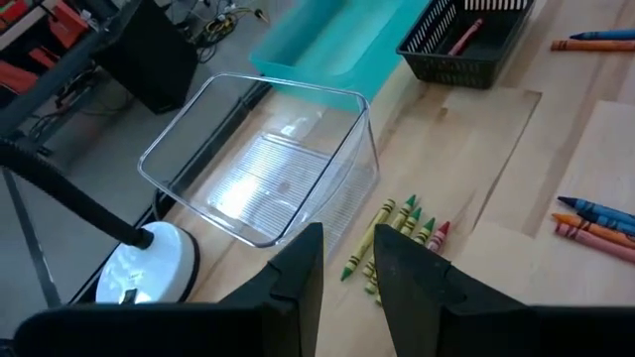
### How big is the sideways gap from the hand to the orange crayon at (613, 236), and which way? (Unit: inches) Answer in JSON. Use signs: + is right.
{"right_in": 8.0}

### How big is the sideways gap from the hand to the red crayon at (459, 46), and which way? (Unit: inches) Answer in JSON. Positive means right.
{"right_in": 6.3}

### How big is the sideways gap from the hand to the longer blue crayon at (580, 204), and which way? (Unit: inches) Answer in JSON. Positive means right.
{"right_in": 7.7}

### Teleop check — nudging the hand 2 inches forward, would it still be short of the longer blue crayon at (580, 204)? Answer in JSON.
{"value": true}

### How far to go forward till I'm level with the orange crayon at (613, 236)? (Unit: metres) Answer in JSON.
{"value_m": 0.109}

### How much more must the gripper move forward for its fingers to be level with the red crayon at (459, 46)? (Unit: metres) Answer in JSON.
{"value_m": 0.327}

